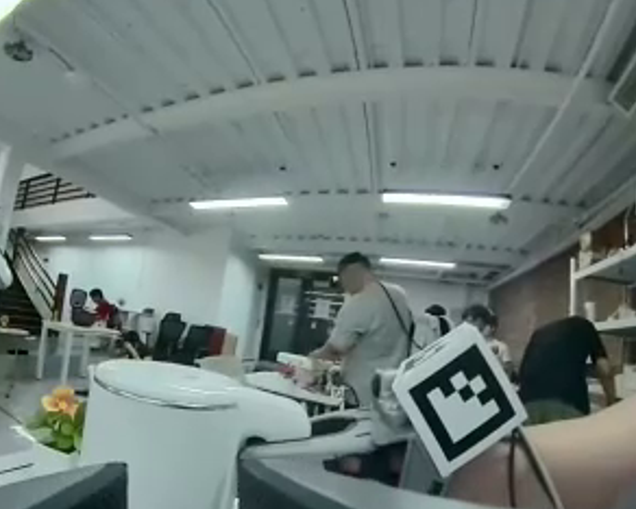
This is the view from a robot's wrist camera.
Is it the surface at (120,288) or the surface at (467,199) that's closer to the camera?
the surface at (467,199)
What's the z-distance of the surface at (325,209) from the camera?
4.4 metres
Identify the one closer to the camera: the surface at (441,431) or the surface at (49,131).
the surface at (441,431)
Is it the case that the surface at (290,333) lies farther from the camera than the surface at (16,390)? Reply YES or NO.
YES
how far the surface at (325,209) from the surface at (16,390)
4.2 metres
